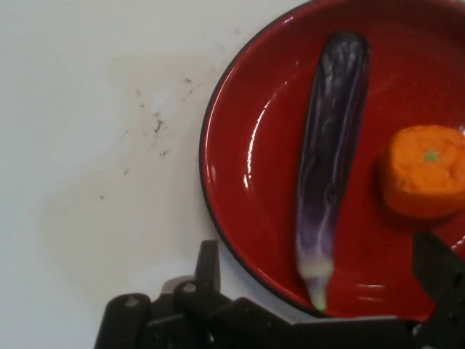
how far is the long purple eggplant from the camera along each axis (x right, y down, z forward)? give three numbers in centimetres.
(6.7, -1.4, 30.3)
